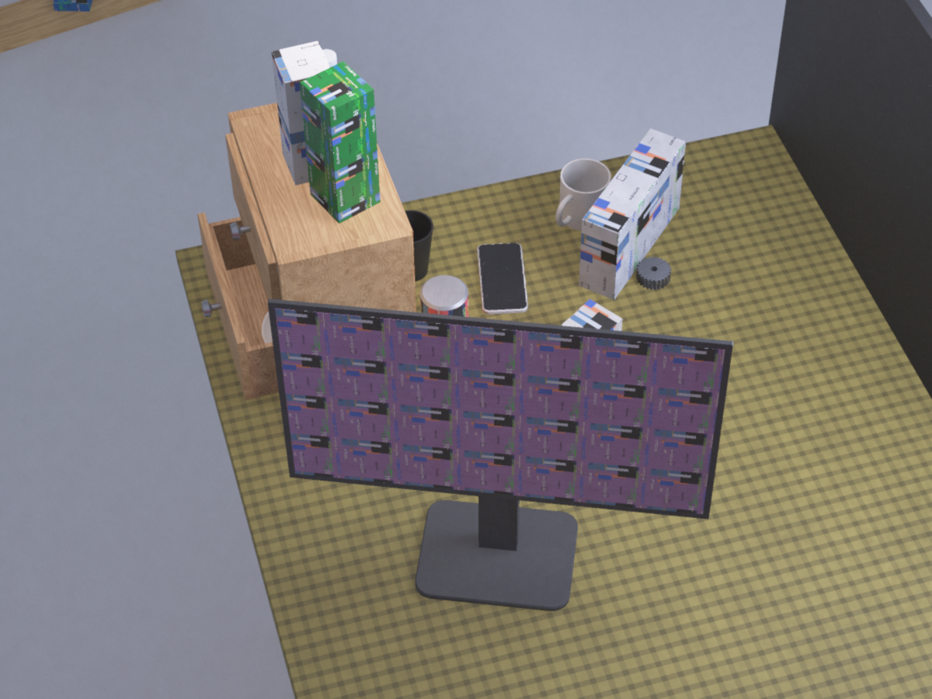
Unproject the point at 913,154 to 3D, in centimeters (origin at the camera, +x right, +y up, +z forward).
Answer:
(65.4, 28.5, 287.7)

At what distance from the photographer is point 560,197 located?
324.3 centimetres

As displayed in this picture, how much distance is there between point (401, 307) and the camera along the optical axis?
2.911m

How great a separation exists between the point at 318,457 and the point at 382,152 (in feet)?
6.566

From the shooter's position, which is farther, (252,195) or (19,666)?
(19,666)

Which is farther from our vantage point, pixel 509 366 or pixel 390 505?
pixel 390 505

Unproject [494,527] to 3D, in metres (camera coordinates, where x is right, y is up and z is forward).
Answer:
(0.040, -0.252, 2.782)

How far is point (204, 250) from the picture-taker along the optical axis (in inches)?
122.26

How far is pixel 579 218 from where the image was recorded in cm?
323.3

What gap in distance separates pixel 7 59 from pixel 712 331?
240.0 cm

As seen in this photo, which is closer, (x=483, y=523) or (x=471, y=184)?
(x=483, y=523)

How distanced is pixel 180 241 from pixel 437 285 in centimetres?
152.3

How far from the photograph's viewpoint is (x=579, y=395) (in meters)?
2.525

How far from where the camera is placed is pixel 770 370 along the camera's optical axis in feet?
10.004

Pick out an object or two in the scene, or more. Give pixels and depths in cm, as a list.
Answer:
- mug [580,190]: 329.3 cm

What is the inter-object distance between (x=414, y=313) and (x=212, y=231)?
28.60 inches

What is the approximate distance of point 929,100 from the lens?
278.7 cm

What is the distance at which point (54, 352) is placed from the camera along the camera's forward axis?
4206 mm
